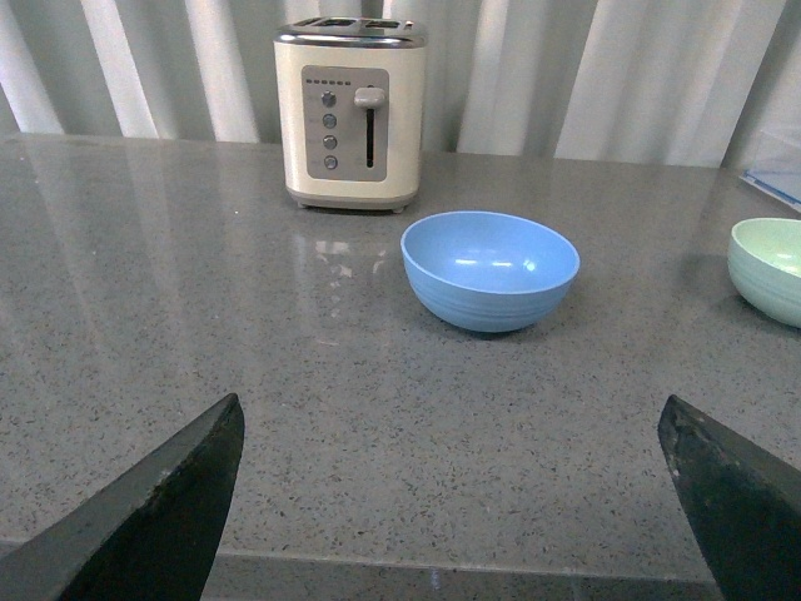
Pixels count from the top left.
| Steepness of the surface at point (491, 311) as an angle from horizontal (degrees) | 76 |
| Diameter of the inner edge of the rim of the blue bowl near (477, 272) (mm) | 133 |
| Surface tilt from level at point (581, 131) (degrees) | 87 |
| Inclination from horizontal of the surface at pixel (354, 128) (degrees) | 88 |
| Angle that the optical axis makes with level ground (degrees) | 32 |
